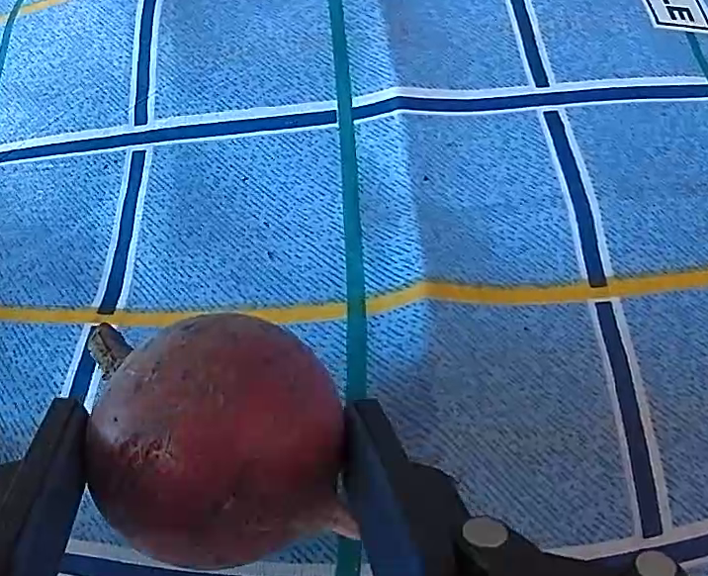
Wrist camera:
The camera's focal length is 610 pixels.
ok so the red fruit at pixel column 215, row 440 and the surface at column 478, row 78, which one is further away from the camera in this shot
Answer in a sentence.
Answer: The more distant is the surface at column 478, row 78.
Depth to the surface at column 532, row 89, please. [m] Tell me briefly.
Answer: Looks like 0.211 meters.
What's the distance from my viewpoint to the surface at column 528, row 50? [m] Answer in a sentence.
Answer: That's 0.217 meters.
What's the camera depth reading for the surface at column 480, row 397? [m] Answer in a sentence.
Answer: The depth is 0.154 meters.
How far from the camera would you say the surface at column 661, row 333 is? [m] Answer in a sentence.
Answer: Its depth is about 0.164 meters.
